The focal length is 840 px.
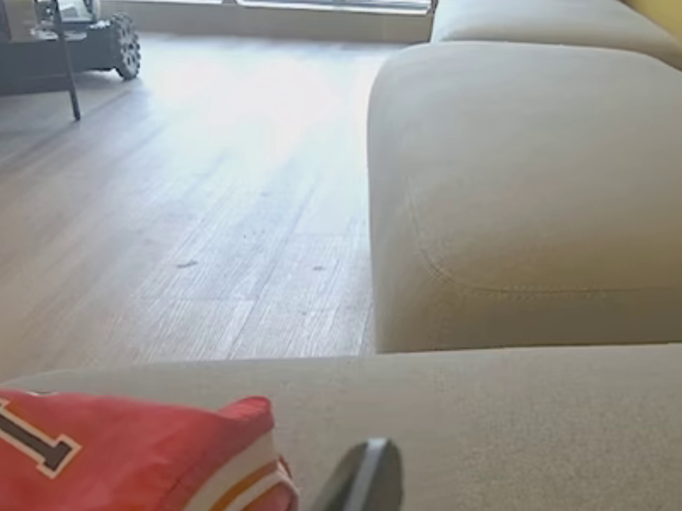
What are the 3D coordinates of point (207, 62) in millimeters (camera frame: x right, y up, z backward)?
(-459, 695, -3415)

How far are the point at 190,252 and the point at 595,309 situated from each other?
3.617 feet

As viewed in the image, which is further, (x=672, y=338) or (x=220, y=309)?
(x=220, y=309)

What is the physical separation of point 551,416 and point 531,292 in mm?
277

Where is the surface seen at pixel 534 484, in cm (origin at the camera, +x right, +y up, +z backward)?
(8.1, -9.7, -34.3)

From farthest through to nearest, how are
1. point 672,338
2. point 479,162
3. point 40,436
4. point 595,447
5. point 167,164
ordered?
point 167,164 > point 479,162 > point 672,338 > point 595,447 > point 40,436

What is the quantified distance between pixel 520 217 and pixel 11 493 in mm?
540

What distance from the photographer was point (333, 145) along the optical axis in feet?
7.727

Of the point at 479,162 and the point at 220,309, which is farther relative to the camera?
the point at 220,309

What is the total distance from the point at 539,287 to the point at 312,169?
1.515m

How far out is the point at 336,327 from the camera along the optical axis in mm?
1345

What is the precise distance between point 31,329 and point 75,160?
90.7 cm

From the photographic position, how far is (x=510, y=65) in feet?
4.555

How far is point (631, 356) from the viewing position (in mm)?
460

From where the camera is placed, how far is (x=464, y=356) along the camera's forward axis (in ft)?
1.586

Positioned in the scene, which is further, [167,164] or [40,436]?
[167,164]

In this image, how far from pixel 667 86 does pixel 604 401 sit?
41.17 inches

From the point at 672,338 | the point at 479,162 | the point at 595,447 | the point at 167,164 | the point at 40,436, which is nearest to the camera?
the point at 40,436

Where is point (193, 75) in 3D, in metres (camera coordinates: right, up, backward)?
(-0.472, 0.598, -3.174)

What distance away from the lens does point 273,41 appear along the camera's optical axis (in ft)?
12.748

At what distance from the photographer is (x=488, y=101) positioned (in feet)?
3.780

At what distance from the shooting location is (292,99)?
284.9 cm

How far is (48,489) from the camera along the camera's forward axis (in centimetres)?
26.4
